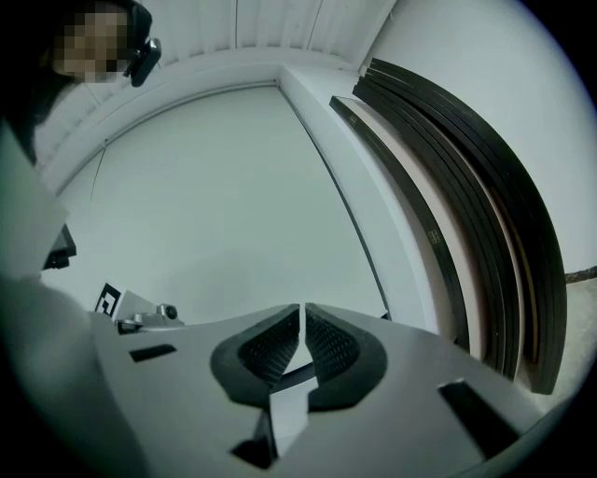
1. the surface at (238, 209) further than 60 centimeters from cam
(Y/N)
N
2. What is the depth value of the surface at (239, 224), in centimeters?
Its depth is about 33.9 centimeters.
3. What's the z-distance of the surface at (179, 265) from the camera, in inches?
I'd say 11.6 inches.
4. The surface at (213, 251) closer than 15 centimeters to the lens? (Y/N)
N
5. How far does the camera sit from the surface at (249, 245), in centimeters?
The surface at (249, 245) sits about 33.3 centimeters away.
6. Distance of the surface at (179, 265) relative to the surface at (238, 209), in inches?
Around 8.4 inches.
